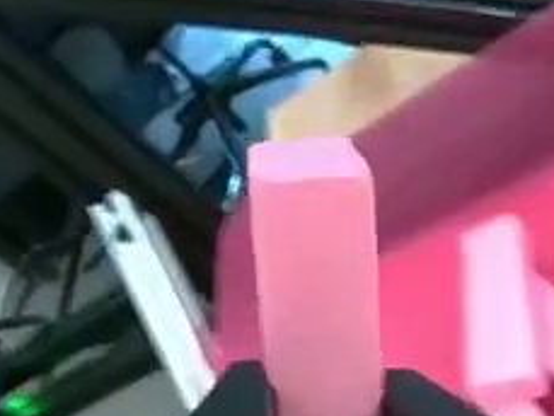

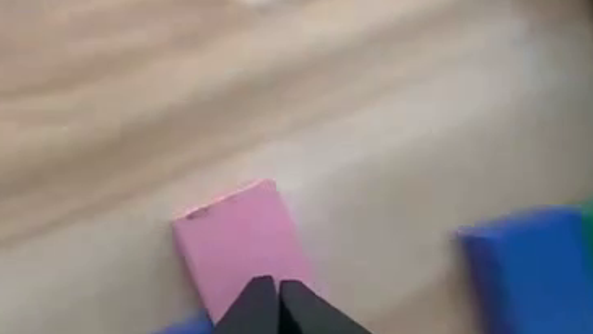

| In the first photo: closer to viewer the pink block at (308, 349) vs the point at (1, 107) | The pink block at (308, 349). |
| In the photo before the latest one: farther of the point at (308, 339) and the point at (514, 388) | The point at (514, 388). |
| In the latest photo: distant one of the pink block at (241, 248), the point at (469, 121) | The point at (469, 121). |
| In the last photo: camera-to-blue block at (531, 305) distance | 130mm. |
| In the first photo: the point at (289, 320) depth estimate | 94mm. |
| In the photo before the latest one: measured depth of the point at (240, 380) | 95mm. |
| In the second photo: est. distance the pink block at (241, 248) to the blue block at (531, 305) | 71mm. |
